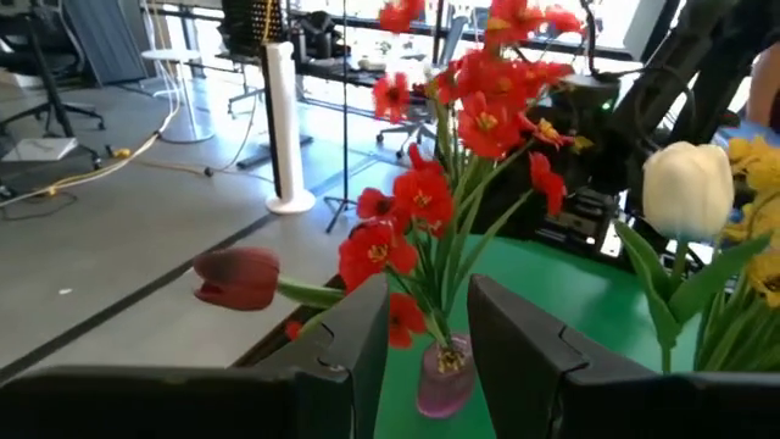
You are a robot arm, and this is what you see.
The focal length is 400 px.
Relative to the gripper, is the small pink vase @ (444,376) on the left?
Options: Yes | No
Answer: No
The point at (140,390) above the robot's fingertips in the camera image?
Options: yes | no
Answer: no
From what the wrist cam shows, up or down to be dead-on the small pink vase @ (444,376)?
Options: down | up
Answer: down
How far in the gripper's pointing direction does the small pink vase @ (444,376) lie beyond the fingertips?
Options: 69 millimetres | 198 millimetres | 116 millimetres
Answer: 198 millimetres
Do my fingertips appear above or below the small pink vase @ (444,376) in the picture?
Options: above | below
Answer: above
